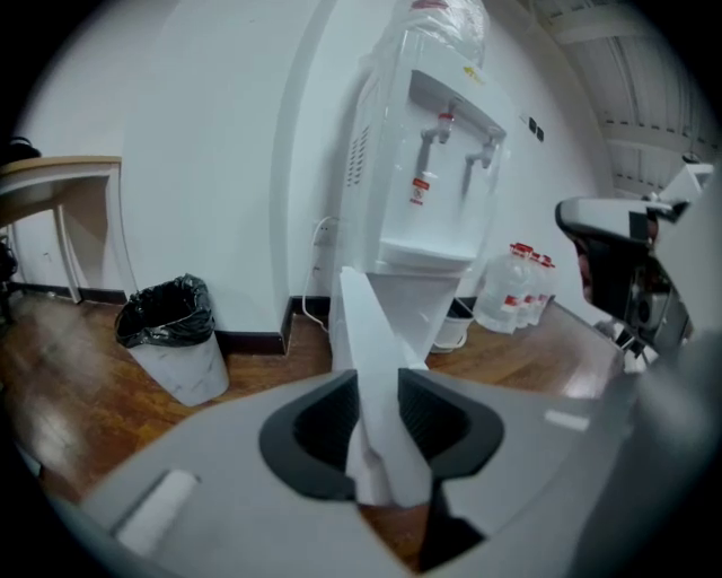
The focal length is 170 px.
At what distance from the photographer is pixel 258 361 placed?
0.48 meters

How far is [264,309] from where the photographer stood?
0.45 meters

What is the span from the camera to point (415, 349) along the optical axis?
0.53 meters

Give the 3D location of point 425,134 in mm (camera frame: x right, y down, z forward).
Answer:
(101, -255, 221)

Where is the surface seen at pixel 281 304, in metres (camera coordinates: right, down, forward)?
(-0.286, 0.061, 0.541)

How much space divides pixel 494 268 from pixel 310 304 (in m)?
1.03

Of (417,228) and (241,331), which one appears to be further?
(241,331)

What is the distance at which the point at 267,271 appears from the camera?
40.8cm

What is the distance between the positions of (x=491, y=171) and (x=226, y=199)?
1.946 ft

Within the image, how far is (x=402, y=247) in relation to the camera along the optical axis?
258 mm

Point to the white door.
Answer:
(367, 338)

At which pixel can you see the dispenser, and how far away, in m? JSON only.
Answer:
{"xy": [434, 169], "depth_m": 0.258}

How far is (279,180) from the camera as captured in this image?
383 mm

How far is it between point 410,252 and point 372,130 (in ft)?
0.69

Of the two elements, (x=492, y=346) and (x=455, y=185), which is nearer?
(x=455, y=185)

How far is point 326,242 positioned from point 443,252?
48.4 cm

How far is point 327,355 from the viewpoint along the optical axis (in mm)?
571

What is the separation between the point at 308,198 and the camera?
560mm

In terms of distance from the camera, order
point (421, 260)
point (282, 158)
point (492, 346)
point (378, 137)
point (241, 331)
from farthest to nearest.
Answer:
point (492, 346) > point (241, 331) > point (282, 158) > point (421, 260) > point (378, 137)
